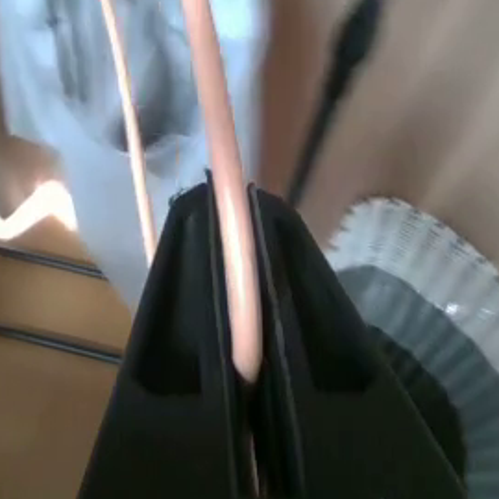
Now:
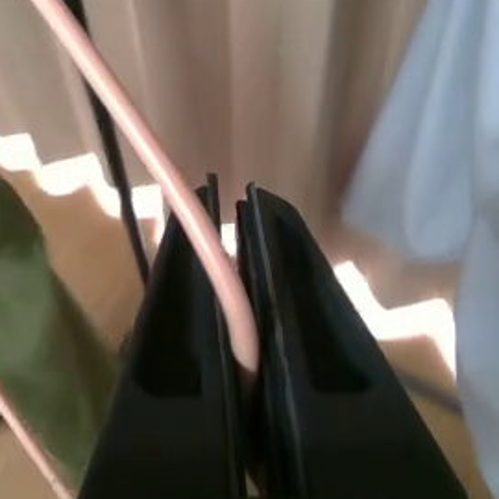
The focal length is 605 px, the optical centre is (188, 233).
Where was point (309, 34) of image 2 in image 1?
out of view
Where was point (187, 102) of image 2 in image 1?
out of view
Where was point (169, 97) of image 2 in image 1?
out of view
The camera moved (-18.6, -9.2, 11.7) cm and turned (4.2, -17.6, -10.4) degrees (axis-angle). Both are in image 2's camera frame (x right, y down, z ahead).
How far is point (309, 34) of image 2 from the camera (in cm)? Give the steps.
Match in image 1: out of view, so can't triangulate
Depth ≈ 62.0 cm
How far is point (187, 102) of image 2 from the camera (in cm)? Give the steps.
Match in image 1: out of view, so can't triangulate
Depth ≈ 91.4 cm
